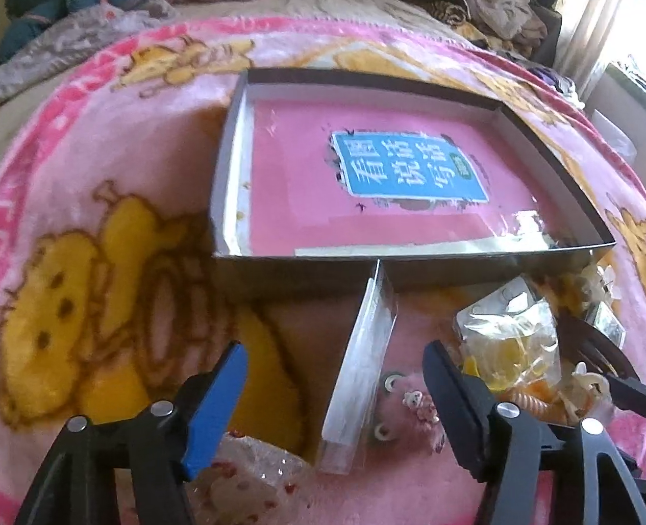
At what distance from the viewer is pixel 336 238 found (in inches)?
7.55

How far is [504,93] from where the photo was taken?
44.8 cm

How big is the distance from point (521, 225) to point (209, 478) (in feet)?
0.88

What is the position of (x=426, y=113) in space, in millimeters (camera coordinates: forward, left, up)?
(310, -114, 168)

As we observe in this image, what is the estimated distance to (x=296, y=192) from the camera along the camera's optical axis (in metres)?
0.21

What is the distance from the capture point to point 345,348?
0.504 feet

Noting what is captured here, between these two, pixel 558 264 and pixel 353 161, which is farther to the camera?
pixel 353 161

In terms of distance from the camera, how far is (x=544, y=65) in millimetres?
1198

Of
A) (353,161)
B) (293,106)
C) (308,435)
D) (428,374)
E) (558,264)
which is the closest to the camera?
(428,374)

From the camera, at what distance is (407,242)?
0.647 feet

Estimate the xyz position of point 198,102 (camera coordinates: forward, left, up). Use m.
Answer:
(0.273, 0.127, 0.163)

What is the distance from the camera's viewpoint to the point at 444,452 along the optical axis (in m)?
0.13

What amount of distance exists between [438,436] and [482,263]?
9.4 centimetres

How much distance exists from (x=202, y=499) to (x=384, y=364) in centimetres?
10.7

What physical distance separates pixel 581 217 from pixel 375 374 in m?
0.25

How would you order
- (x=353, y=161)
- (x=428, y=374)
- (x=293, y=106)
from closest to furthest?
(x=428, y=374) → (x=353, y=161) → (x=293, y=106)

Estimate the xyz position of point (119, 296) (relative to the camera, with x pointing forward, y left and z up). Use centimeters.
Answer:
(15.0, 11.5, -1.8)

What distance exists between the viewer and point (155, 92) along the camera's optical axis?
286mm

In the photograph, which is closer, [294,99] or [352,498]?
[352,498]

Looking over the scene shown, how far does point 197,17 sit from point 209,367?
2.984ft

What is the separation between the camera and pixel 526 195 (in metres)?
0.25

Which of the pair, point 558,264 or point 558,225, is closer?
point 558,264

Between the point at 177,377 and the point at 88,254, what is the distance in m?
0.10
